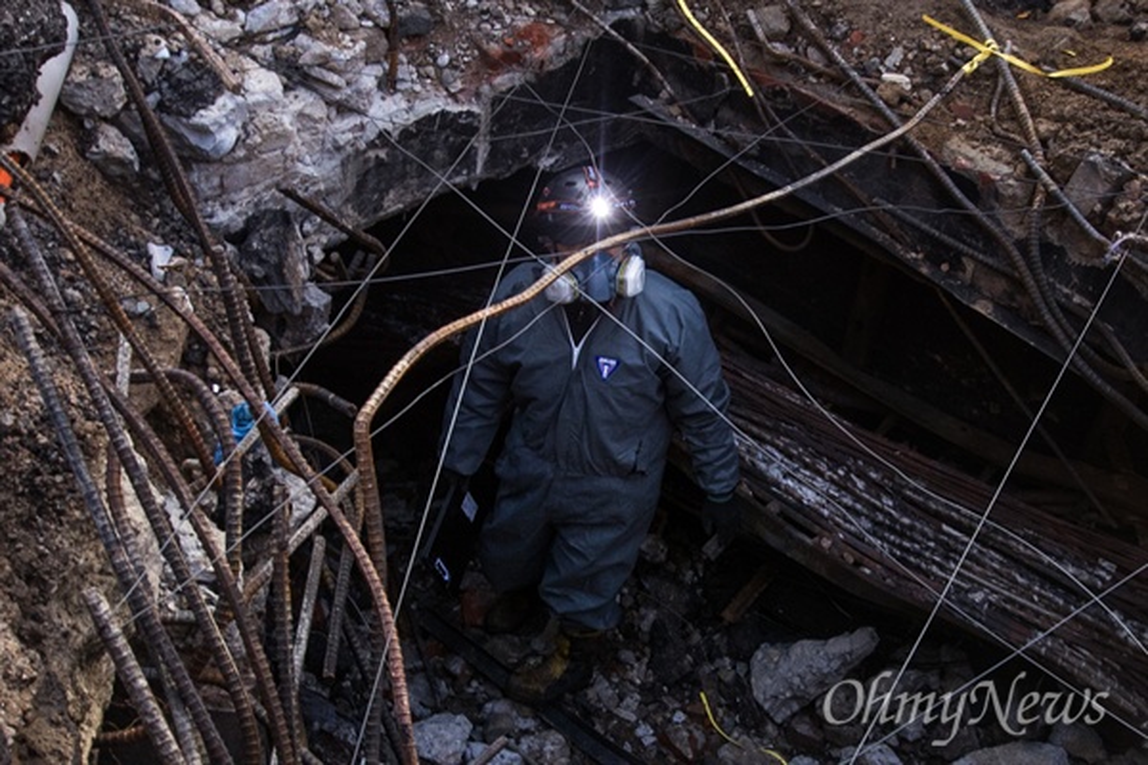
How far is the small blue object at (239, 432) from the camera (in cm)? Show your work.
Opposite edges: (254, 415), (214, 458)
True span ≈ 17.4 cm
Span in the image = √((254 − 214)² + (458 − 415)²) = 59 px
Focal length ≈ 1260 px
Distance = focal length × true span ÷ span in the image = 1260 × 17.4 ÷ 59 = 371.6 cm
